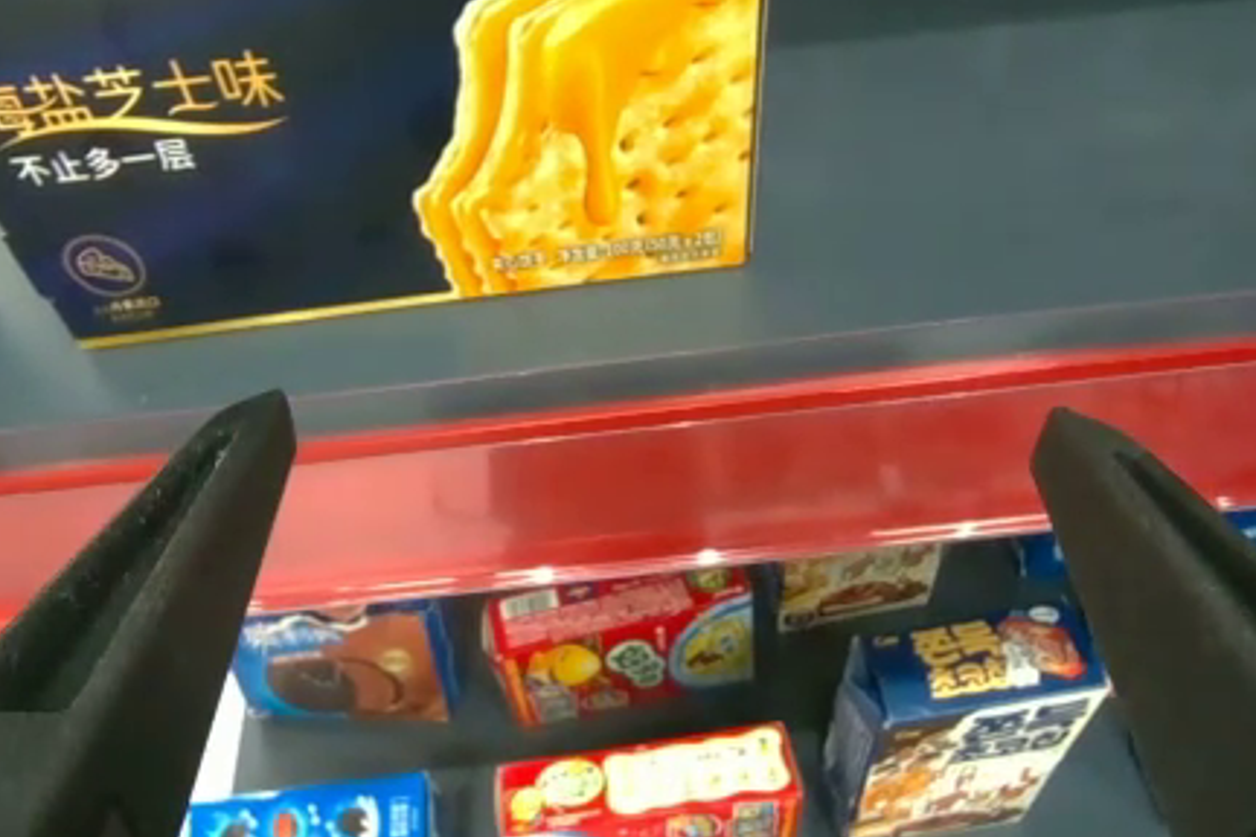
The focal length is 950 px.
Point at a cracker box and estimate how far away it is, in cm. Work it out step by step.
Position in the image: (641, 812)
Edge pixels: (500, 835), (802, 788)
Size in the image = √((802 − 500)² + (835 − 788)²) = 306 px
True size ≈ 14.7 cm
Distance from the camera = focal length × true size ÷ size in the image = 950 × 14.7 ÷ 306 = 45.6 cm
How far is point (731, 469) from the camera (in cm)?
21.0
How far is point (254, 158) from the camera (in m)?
0.19
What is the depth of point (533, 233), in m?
0.21
